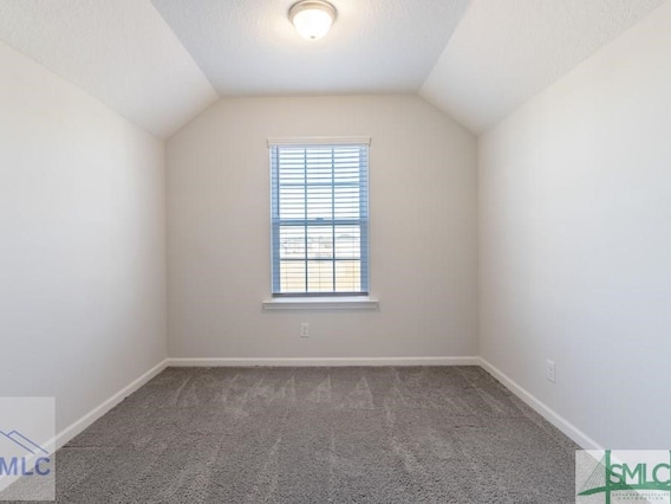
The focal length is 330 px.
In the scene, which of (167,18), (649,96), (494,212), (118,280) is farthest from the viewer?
(494,212)

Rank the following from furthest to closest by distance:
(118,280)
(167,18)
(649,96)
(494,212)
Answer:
(494,212) > (118,280) > (167,18) > (649,96)

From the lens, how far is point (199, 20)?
6.80 ft

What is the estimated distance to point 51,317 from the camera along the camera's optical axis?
187 centimetres

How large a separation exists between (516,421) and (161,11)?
3.41 meters

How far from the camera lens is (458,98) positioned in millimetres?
2898

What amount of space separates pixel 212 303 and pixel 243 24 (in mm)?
2321

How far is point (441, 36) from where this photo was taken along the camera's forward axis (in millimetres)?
2310

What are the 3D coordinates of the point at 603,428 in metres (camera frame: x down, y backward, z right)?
(0.93, -1.79, 1.41)

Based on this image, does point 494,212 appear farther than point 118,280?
Yes

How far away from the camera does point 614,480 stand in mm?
1650

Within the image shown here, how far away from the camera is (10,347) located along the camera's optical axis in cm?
162

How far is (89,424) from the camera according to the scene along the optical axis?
2.13 meters

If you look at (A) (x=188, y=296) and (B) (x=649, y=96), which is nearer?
(B) (x=649, y=96)

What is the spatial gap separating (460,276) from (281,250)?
1.75 metres

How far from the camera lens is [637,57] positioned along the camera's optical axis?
62.6 inches

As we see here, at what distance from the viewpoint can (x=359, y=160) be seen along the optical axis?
3255mm

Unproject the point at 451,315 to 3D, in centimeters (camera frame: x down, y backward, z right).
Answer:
(61, -325, 112)

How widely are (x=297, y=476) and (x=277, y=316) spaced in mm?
1665

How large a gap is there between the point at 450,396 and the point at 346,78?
2734 mm

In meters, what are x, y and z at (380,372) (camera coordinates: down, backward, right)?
(1.11, -3.08, 0.42)

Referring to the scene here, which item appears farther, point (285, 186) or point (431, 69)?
point (285, 186)

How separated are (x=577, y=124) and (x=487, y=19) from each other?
827 millimetres
